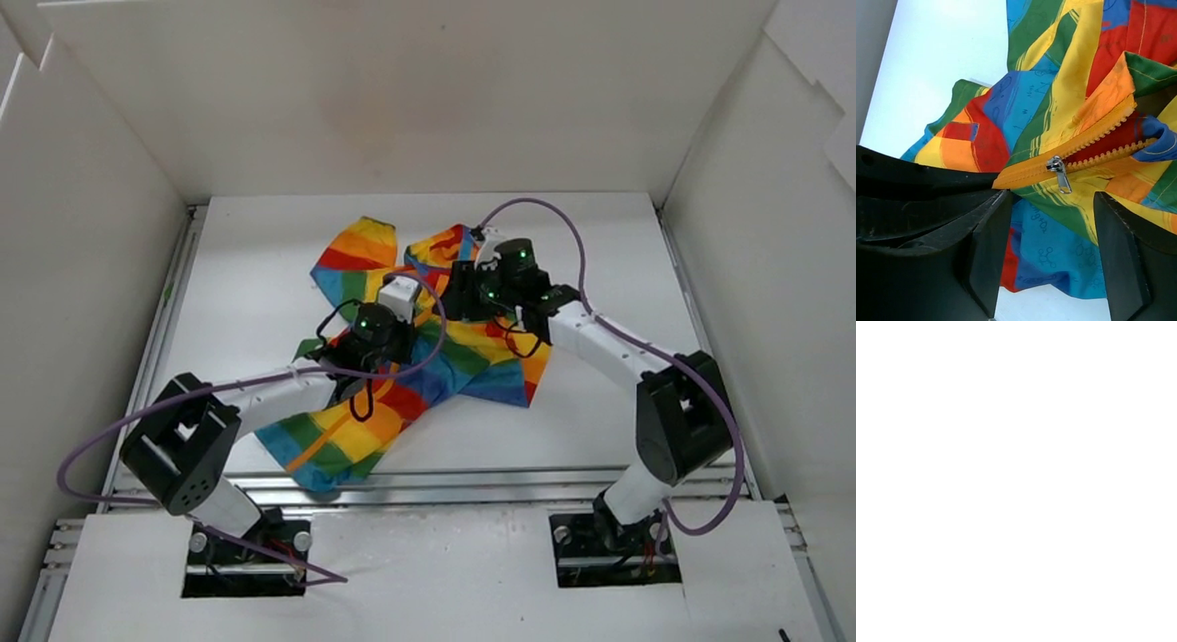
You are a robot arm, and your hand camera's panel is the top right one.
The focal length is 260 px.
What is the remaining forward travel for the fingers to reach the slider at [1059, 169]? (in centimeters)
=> 1.5 centimeters
